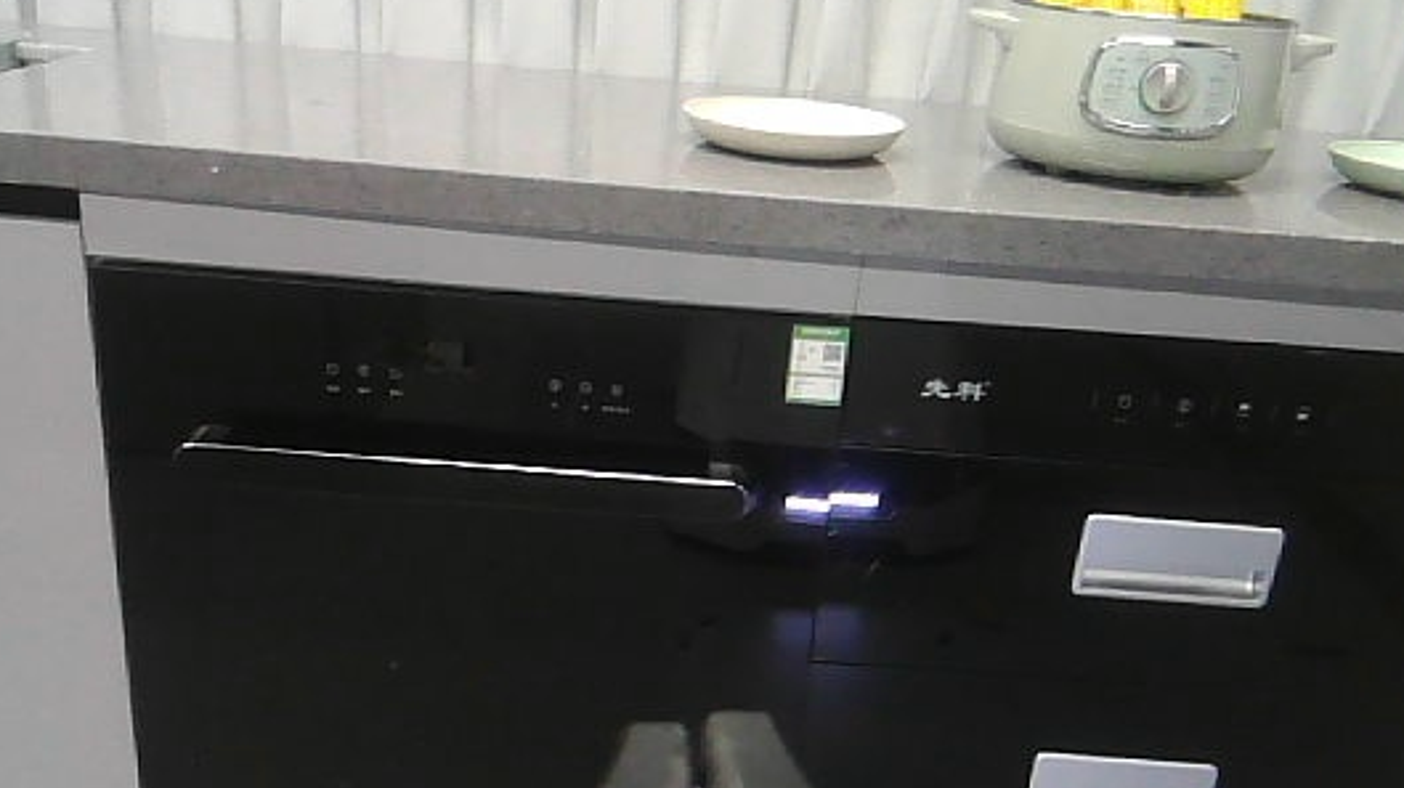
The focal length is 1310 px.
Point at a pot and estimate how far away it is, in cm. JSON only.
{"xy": [1102, 94], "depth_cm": 105.7}
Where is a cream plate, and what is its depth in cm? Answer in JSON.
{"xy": [847, 136], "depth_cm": 108.5}
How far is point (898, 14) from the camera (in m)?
1.54
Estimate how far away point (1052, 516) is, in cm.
108.1
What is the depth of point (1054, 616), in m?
1.12
